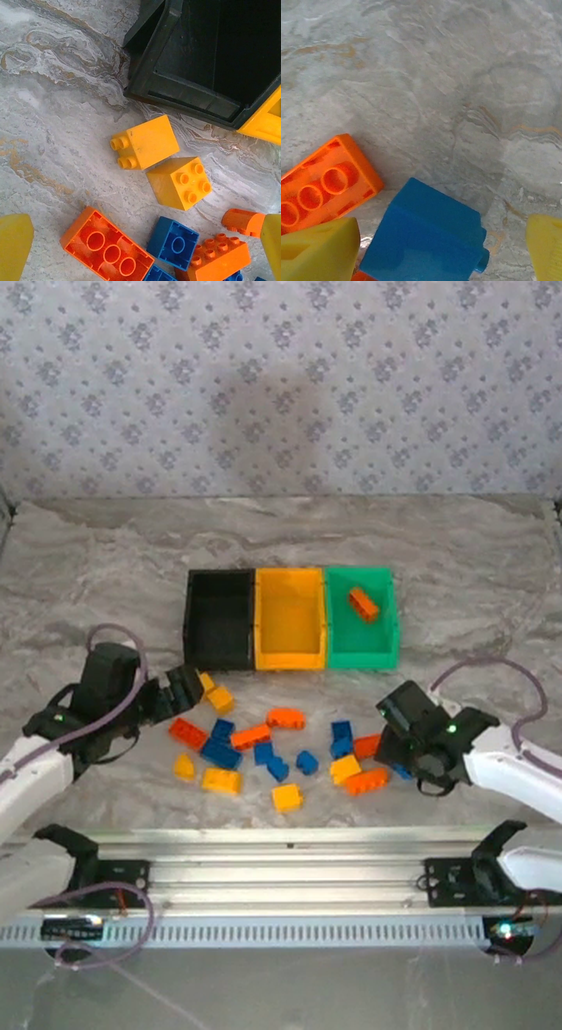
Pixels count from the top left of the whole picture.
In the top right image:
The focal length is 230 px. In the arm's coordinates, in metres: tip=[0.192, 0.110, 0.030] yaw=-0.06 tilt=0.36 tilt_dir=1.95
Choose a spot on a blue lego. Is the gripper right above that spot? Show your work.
Blue lego: pixel (422, 229)
Spot straight below the gripper: (442, 227)
Offset right in the picture ≈ -0.006 m
Offset up in the picture ≈ 0.005 m
Picture right, in the arm's axes = (cos(yaw), sin(yaw)) = (cos(-0.06), sin(-0.06)) = (0.998, -0.060)
Picture up, in the arm's axes = (-sin(yaw), cos(yaw)) = (0.060, 0.998)
Move = offset right * picture right + offset up * picture up = -0.006 * (0.998, -0.060) + 0.005 * (0.060, 0.998) = (-0.006, 0.005) m
New position = tip + move = (0.192, 0.110) + (-0.006, 0.005) = (0.186, 0.115) m
Length of the move = sqrt((-0.006)^2 + 0.005^2) = 0.008 m
Lined up (within 0.02 m)? 0.008 < 0.02, so yes
